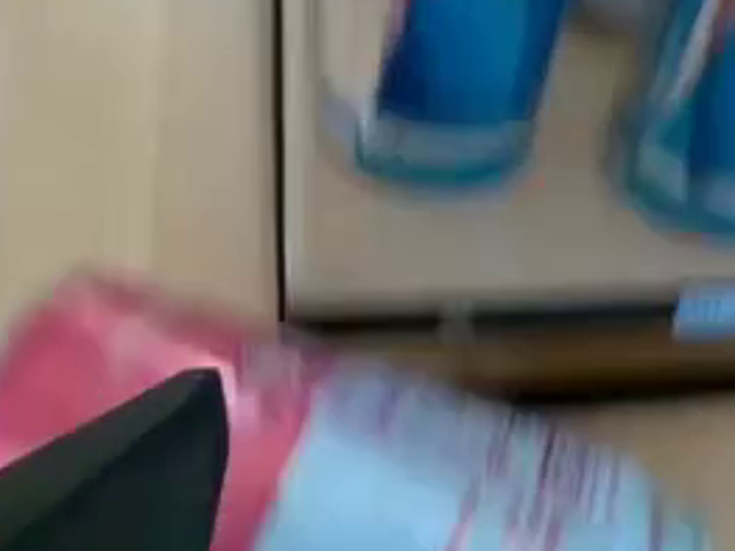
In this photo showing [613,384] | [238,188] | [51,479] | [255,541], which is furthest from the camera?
[238,188]

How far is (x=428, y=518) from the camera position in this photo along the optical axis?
136 millimetres

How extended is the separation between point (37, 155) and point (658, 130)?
182 millimetres

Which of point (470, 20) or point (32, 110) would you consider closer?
point (470, 20)

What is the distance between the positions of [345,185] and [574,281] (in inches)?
2.20

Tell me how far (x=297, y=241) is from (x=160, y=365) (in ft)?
0.18

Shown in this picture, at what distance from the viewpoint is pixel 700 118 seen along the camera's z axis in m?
0.18

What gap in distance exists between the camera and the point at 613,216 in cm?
20.3

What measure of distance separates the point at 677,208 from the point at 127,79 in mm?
189

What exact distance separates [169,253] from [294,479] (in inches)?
5.07

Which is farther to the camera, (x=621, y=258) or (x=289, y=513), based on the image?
(x=621, y=258)

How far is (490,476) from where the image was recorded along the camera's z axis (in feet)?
0.46

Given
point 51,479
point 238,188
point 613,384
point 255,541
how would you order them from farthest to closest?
1. point 238,188
2. point 613,384
3. point 255,541
4. point 51,479

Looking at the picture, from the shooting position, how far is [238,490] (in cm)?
13.7

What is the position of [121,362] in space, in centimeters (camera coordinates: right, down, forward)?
(-3.8, 1.4, 14.8)

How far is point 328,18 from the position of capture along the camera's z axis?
191mm

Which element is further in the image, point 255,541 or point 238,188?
point 238,188

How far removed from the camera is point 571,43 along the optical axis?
256mm

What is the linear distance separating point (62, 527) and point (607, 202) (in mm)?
158

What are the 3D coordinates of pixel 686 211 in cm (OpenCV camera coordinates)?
(7.0, -1.4, 19.5)

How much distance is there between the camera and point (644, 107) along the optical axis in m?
0.19

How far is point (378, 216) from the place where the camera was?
20.1cm

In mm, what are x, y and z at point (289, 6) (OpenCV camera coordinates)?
(-22, -78, 266)
